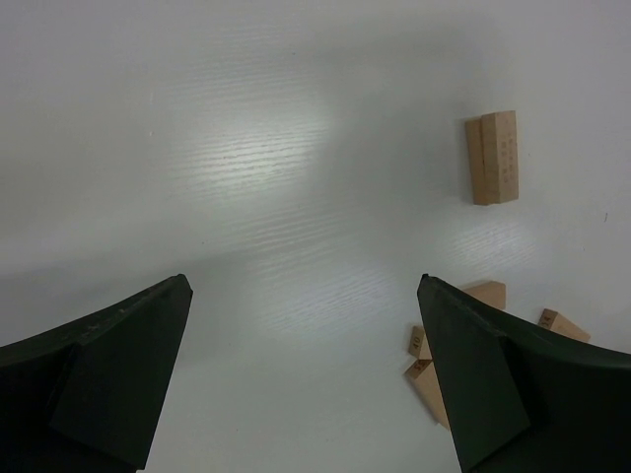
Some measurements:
Question: Work out how far the surface at (457, 276) is from the camera's viewpoint.
Answer: approximately 34.9 cm

Question: Would the surface at (221, 309) be farther from the viewpoint than the surface at (409, 372)? (Y/N)
Answer: N

Question: Is the surface at (407, 291) nearer the camera than the surface at (334, 73), or is it the reverse?
Answer: the surface at (334, 73)

Question: Quick one: depth of the surface at (399, 260)?
Answer: approximately 31.8 cm

